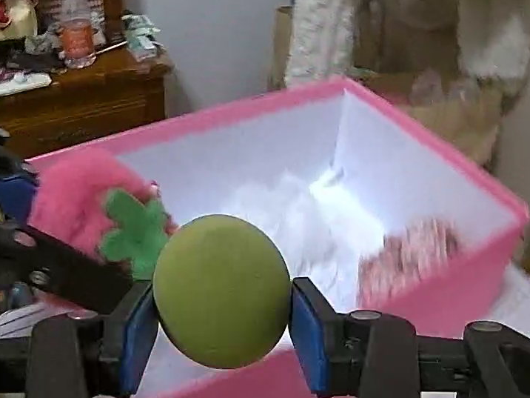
Question: Ignore everything else; how wide is the green egg-shaped sponge?
Answer: 0.033 metres

Question: What is the distance between the camera and the green egg-shaped sponge?
Answer: 0.129 metres

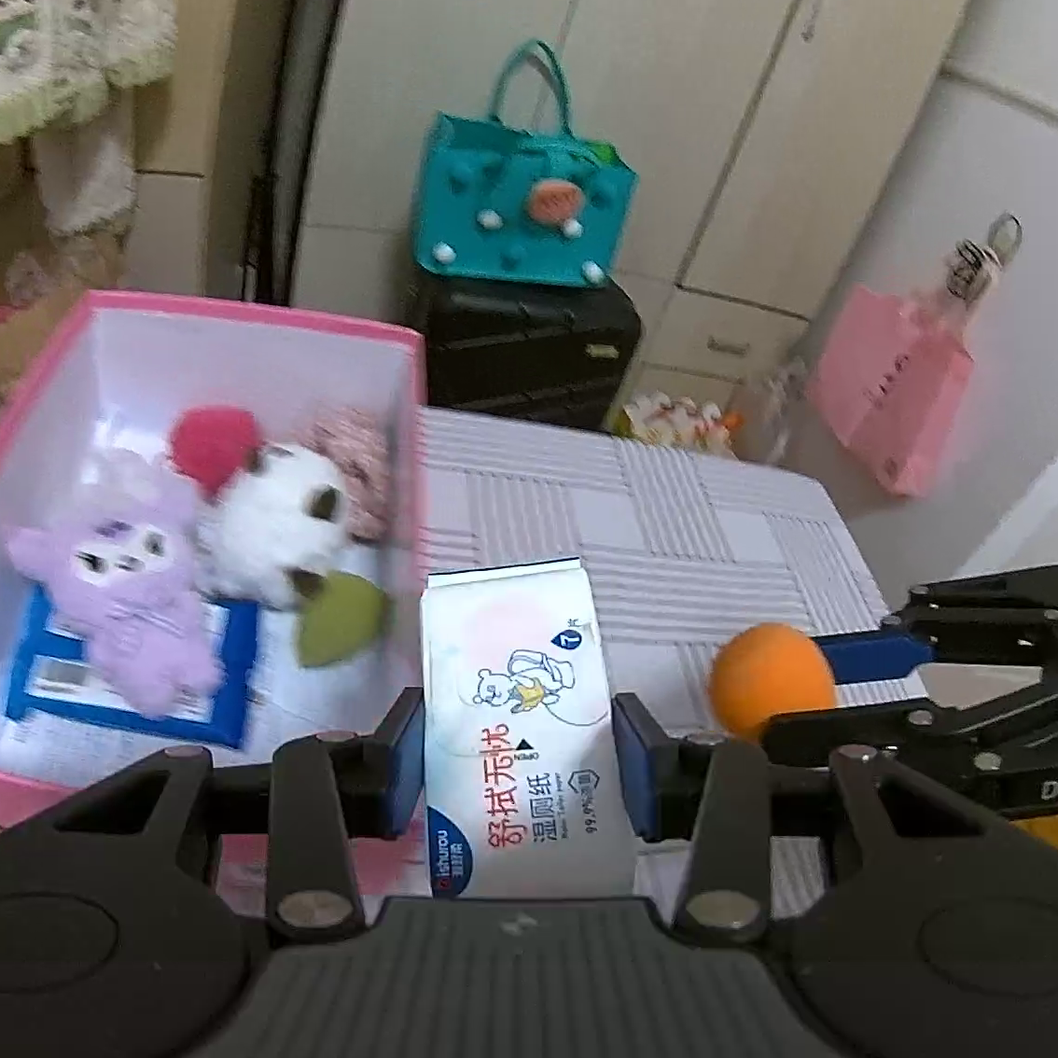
Question: Ignore everything else; how wide is the green sponge at (343, 615)?
Answer: 0.037 metres

Question: What is the distance between the camera and the green sponge at (343, 615)?
Answer: 0.338 metres

